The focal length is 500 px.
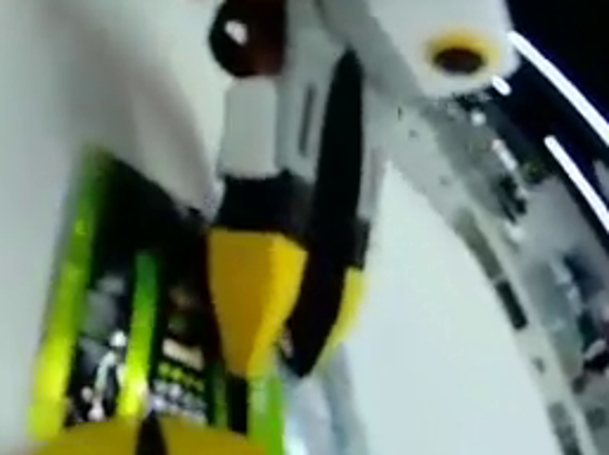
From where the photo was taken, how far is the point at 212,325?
18.1 centimetres

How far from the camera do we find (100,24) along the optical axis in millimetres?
270

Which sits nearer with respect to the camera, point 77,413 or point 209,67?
point 77,413

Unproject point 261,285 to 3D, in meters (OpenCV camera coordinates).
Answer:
(-0.014, 0.020, 0.168)

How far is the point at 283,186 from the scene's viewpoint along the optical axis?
16.8 centimetres

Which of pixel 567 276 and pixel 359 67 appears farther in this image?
pixel 567 276

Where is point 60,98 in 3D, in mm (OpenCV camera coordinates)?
(-103, -57, 190)

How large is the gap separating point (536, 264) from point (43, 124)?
17.193 feet

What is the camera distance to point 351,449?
0.736ft

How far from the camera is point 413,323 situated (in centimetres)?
43.6

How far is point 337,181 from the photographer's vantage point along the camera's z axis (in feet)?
0.684

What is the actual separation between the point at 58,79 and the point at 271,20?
0.337 ft

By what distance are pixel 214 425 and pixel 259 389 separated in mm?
33

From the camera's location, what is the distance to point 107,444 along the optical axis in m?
0.098

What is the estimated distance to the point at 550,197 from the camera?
4878 mm

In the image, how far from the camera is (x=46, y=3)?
0.759 ft

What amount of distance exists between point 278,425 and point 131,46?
242mm

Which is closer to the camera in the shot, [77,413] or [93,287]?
[77,413]

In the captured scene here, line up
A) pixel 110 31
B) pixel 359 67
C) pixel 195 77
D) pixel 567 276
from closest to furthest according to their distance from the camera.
pixel 359 67 < pixel 110 31 < pixel 195 77 < pixel 567 276

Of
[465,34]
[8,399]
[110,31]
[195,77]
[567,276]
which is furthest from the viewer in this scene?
[567,276]

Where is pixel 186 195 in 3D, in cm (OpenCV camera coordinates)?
(-5.6, -1.5, 23.1)

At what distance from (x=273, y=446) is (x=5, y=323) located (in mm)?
108

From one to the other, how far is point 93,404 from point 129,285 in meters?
0.047
